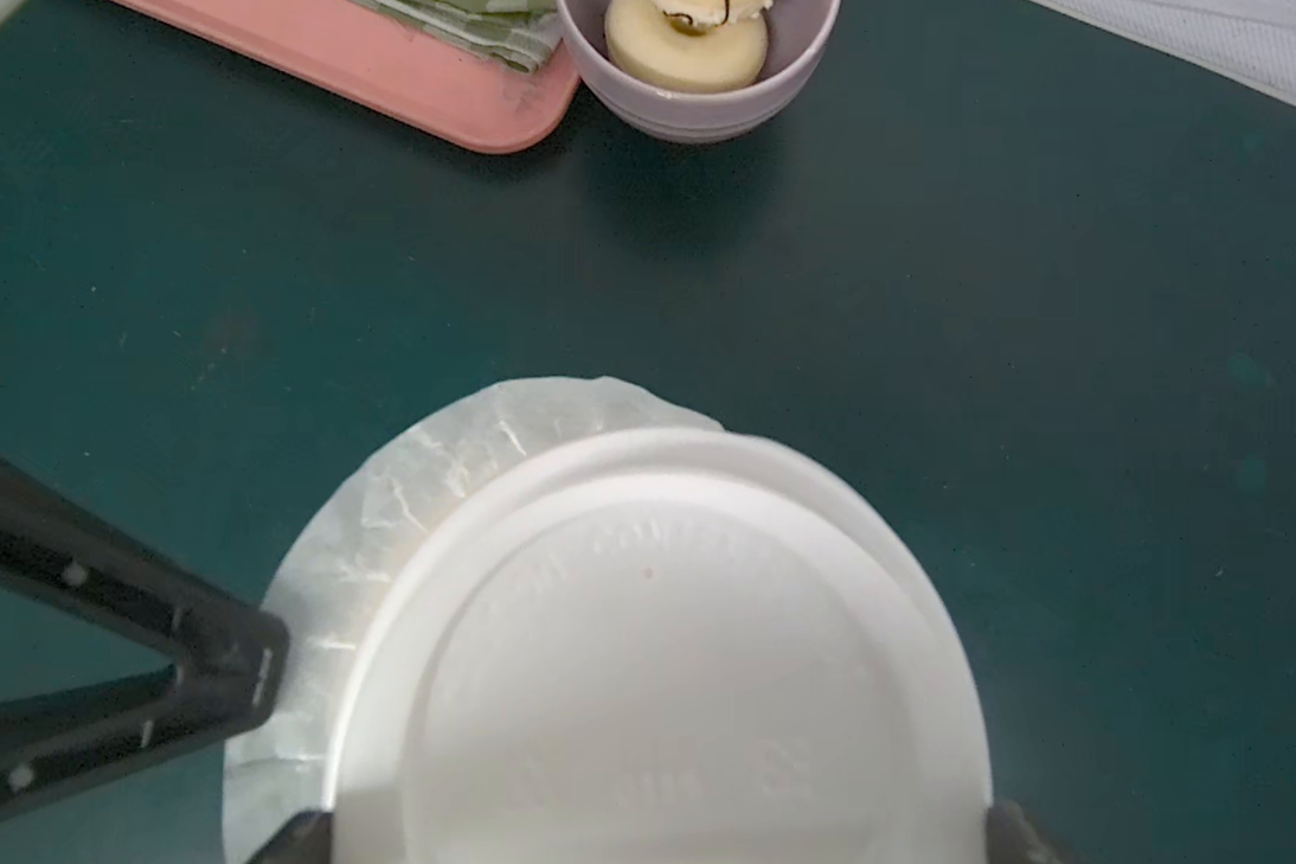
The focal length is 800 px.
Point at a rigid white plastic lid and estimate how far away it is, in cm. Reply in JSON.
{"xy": [652, 696], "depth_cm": 10.2}
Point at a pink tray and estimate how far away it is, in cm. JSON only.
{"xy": [345, 69], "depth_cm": 37.9}
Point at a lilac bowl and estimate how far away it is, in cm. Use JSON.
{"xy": [714, 112], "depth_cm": 32.2}
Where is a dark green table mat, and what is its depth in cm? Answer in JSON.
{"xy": [1205, 452], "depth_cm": 35.0}
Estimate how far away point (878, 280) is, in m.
0.366
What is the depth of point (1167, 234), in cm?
37.9
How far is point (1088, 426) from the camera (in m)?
0.351
